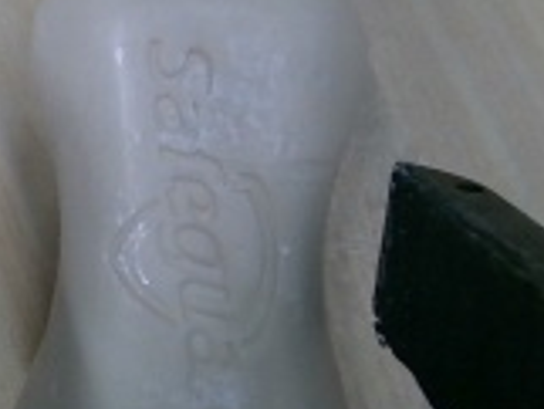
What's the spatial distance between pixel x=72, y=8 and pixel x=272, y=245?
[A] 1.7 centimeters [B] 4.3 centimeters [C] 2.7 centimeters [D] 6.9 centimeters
[B] 4.3 centimeters
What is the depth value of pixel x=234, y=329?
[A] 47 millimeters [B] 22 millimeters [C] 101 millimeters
[C] 101 millimeters
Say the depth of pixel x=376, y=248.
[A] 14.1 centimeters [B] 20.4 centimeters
[A] 14.1 centimeters
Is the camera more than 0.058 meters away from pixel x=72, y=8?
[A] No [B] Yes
[B] Yes
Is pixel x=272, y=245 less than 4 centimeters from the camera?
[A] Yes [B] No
[B] No
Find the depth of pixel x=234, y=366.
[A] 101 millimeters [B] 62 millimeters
[A] 101 millimeters
